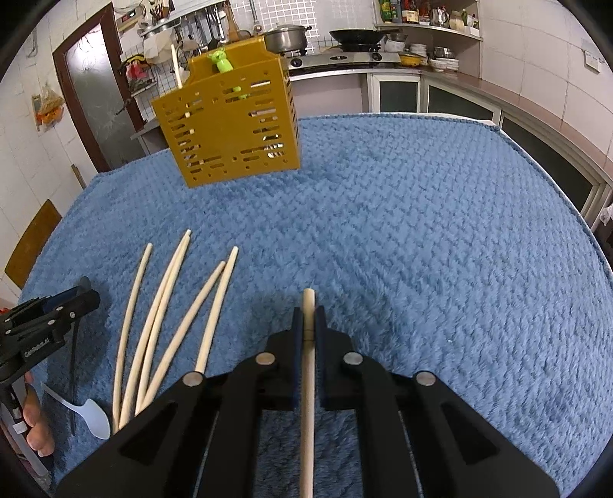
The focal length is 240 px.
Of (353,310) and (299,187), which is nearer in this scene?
(353,310)

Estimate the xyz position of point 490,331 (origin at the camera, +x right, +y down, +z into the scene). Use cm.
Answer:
(11.9, 5.2, 11.2)

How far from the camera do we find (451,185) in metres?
0.21

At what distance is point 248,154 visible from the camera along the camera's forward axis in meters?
0.24

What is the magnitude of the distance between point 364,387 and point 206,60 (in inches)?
13.74

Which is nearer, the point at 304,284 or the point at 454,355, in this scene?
the point at 454,355

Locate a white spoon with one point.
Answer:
[91, 416]

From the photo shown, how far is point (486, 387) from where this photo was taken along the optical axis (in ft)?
0.30

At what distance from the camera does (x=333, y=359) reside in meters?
0.07

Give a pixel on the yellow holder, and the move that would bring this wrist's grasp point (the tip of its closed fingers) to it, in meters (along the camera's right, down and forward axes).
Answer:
(234,126), offset (-0.079, -0.170, 0.090)

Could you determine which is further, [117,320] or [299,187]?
[299,187]

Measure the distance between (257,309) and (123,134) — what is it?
1.98 metres

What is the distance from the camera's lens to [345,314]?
5.55 inches

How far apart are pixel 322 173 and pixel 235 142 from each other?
0.337 ft

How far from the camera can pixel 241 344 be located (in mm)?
136

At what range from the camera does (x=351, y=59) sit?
0.86 meters

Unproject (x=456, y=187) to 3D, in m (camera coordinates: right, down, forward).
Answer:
(0.156, -0.067, 0.205)

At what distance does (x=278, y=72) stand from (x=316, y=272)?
18.8 cm

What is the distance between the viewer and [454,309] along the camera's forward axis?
0.13 meters
